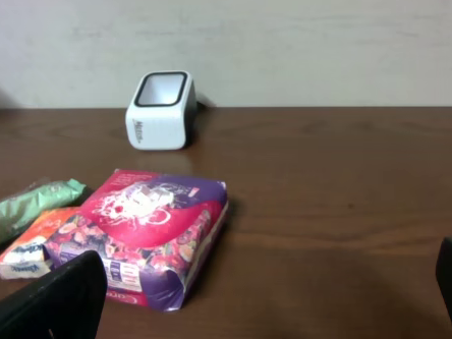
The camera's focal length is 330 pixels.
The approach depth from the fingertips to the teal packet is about 0.20 m.
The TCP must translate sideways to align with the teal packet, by 0.26 m left.
